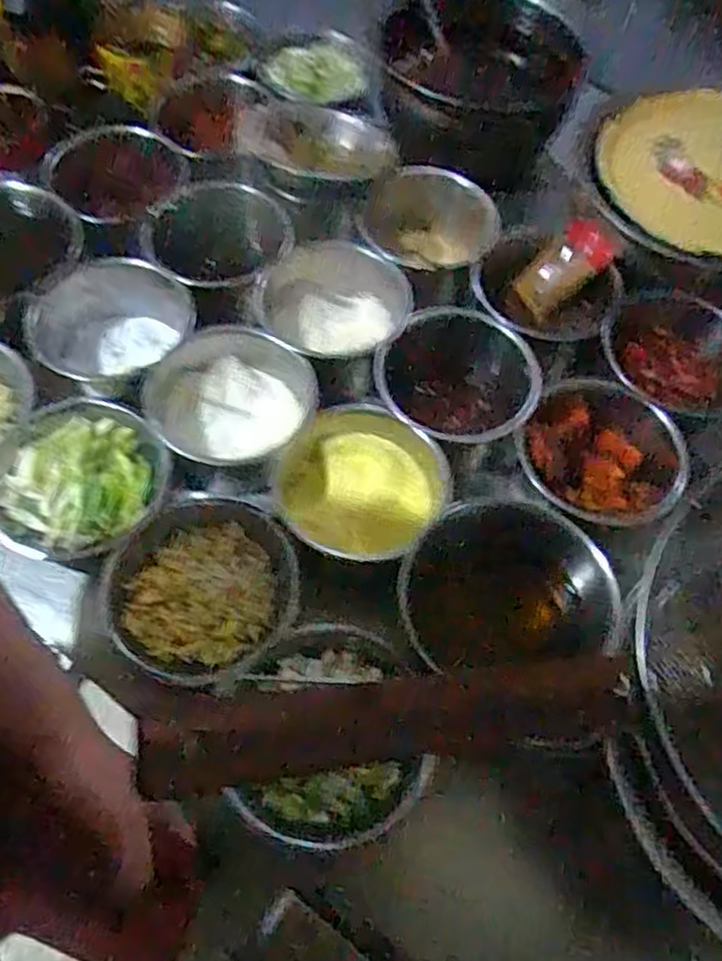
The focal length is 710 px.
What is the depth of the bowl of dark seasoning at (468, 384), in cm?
71.7
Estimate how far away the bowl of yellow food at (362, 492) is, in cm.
66.8
